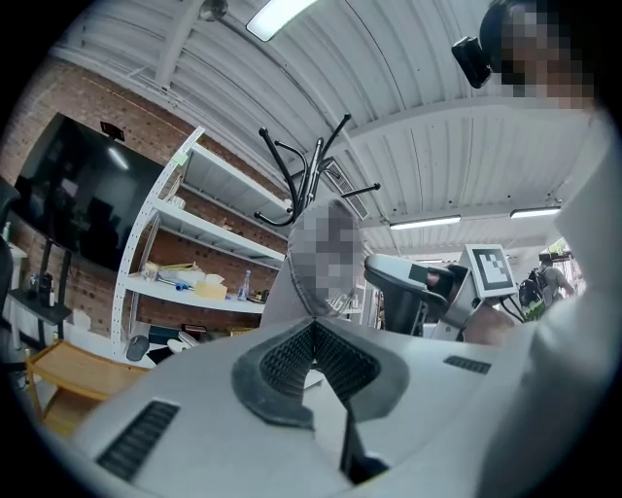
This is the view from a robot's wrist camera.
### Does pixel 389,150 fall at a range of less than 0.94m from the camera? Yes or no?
No.

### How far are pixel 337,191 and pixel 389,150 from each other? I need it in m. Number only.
0.89

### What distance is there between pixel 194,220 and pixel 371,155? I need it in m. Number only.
1.99

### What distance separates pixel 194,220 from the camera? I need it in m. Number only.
0.68

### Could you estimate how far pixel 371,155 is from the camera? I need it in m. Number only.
1.63

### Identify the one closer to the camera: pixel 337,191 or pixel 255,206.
pixel 255,206

